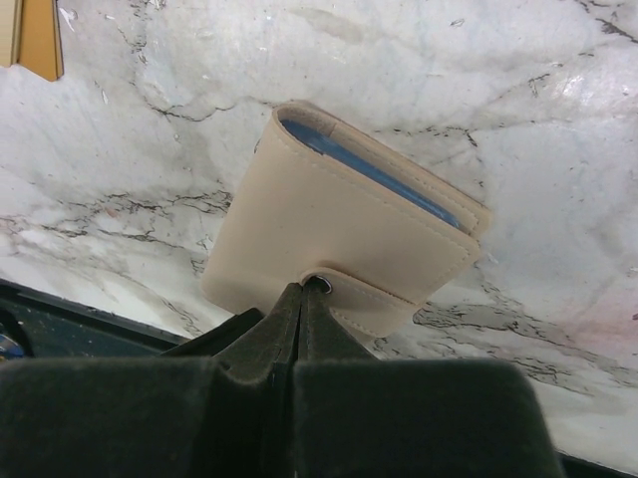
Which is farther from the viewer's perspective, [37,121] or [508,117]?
[37,121]

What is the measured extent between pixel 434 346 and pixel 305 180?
0.332 feet

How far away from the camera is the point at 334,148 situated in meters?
0.12

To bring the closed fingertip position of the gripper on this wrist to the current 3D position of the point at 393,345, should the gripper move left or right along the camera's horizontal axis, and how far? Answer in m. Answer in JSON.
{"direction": "right", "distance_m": 0.040}

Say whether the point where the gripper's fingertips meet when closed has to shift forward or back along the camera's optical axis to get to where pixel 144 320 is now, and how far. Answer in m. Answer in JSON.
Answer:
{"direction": "forward", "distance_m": 0.092}

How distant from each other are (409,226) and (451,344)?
0.07 metres

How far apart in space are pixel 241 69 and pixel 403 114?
51mm

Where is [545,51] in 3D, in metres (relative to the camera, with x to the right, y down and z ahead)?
(0.054, -0.046, 0.094)

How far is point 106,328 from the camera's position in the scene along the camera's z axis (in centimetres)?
27.0

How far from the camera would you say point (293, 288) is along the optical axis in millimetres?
136

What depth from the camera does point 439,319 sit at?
164 millimetres

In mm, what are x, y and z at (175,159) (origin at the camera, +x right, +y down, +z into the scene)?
(-56, -31, 150)

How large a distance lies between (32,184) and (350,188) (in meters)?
0.16

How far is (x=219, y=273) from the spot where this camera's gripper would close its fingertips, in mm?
42

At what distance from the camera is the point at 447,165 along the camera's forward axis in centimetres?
12.0

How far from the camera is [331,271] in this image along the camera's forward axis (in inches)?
5.64

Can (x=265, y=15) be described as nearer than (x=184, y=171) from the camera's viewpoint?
Yes

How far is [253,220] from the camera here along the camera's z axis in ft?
0.46

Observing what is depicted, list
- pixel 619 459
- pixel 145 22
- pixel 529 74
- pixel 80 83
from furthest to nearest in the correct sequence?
pixel 619 459 > pixel 80 83 > pixel 145 22 > pixel 529 74

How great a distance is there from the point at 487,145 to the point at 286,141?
59 mm

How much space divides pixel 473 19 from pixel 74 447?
0.360ft

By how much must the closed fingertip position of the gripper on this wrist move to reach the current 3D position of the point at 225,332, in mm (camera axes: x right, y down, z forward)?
(-33, 17, 9)

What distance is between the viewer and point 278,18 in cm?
10.6

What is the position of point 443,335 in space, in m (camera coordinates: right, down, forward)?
(0.053, 0.041, 0.170)

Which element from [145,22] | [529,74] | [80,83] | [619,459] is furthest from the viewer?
[619,459]

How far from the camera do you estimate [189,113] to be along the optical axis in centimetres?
13.4

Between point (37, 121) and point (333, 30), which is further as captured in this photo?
point (37, 121)
